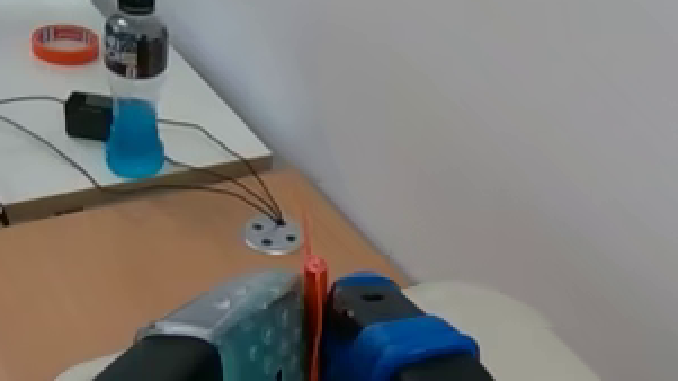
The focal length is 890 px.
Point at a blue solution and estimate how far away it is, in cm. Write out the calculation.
Pixel: (136, 149)
Opposite edges: (136, 100), (136, 179)
Size in pixels = 179 − 100 = 79 px
Physical size ≈ 9.5 cm
Distance = focal length × physical size / size in pixels = 890 × 9.5 / 79 = 107.0 cm
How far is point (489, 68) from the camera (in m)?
0.83
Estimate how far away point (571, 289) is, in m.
0.82
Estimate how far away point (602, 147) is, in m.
0.75
